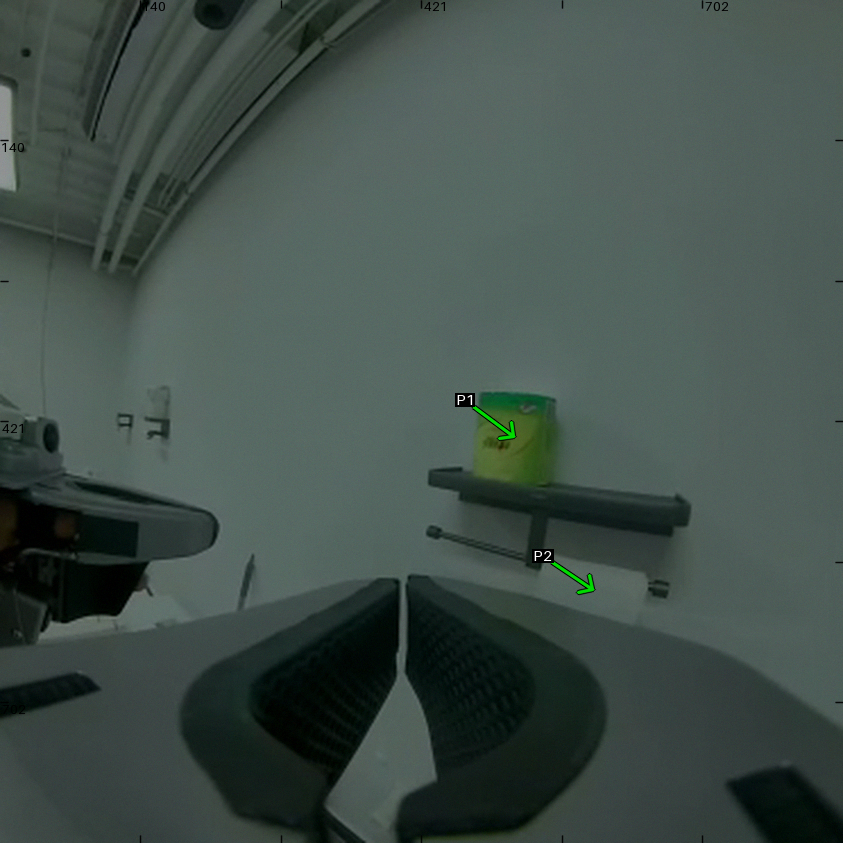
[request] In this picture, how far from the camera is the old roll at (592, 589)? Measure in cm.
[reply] 28.2 centimetres.
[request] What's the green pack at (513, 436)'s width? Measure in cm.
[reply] 9.4 centimetres.
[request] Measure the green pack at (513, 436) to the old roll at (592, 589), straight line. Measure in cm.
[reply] 17.7 centimetres.
